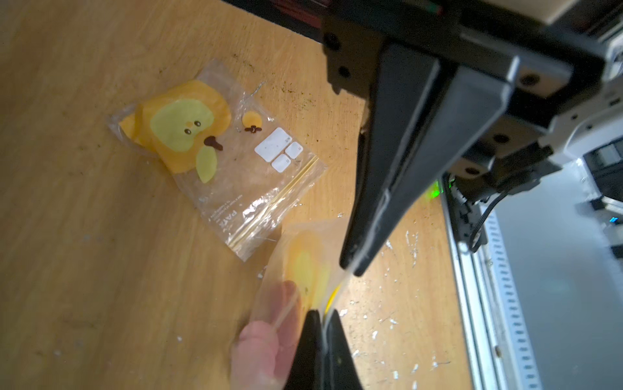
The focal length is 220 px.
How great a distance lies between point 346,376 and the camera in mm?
65

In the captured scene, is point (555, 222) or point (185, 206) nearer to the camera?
point (185, 206)

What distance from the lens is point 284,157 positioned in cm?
32.5

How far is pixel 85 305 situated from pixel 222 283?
116 mm

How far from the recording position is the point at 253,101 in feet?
1.11

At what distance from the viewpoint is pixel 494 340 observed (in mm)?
337

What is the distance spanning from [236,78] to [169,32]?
0.12 metres

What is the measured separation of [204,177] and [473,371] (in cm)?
44.5

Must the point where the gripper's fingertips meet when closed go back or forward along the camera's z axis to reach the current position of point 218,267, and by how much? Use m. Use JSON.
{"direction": "forward", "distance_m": 0.152}

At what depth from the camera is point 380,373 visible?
0.877 ft

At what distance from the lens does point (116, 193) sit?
9.37 inches

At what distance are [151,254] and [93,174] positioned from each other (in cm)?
10.5

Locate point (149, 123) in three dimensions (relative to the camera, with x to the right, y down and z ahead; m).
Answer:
(-0.192, -0.077, 0.246)

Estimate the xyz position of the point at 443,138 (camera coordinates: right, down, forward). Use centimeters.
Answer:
(4.4, -2.0, 7.8)

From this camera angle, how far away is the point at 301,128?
35.6 centimetres

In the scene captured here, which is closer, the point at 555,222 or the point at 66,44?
the point at 66,44

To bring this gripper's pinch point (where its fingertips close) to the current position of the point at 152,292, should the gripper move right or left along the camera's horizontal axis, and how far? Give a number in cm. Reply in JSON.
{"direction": "left", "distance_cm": 16.9}

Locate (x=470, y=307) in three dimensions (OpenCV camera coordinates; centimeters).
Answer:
(23.9, 16.2, 34.5)

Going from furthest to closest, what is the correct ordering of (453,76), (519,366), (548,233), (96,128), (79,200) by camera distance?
(548,233) > (519,366) > (96,128) > (79,200) > (453,76)

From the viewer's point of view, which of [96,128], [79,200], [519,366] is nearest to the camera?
[79,200]

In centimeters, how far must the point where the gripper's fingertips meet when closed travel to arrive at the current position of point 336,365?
2.8

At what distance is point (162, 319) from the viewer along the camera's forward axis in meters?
0.21

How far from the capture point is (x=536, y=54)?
7.6cm

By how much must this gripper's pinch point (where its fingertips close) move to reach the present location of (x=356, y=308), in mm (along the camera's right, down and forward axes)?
(48, 85, 189)

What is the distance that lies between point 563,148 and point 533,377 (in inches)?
12.86

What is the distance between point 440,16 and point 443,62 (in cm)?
1.4

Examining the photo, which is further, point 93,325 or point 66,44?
point 66,44
